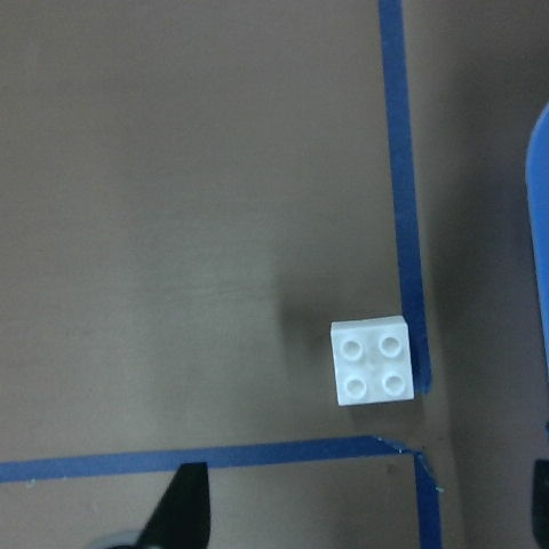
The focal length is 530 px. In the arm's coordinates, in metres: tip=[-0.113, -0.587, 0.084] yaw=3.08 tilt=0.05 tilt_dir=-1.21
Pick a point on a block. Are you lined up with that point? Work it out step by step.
Block: pixel (371, 353)
Spot straight below the gripper: (366, 406)
Error right in the picture ≈ 0.002 m
Error up in the picture ≈ 0.021 m
Picture right, in the arm's axes = (cos(yaw), sin(yaw)) = (cos(3.08), sin(3.08)) = (-0.998, 0.062)
Picture up, in the arm's axes = (-sin(yaw), cos(yaw)) = (-0.062, -0.998)
Move = error right · picture right + error up · picture up = 0.002 · (-0.998, 0.062) + 0.021 · (-0.062, -0.998) = (-0.003, -0.021) m
Target = tip + move = (-0.113, -0.587) + (-0.003, -0.021) = (-0.116, -0.608) m
Length of the move = √((-0.003)² + (-0.021)²) = 0.021 m
Lined up (within 0.02 m)? 0.021 ≥ 0.02, so no
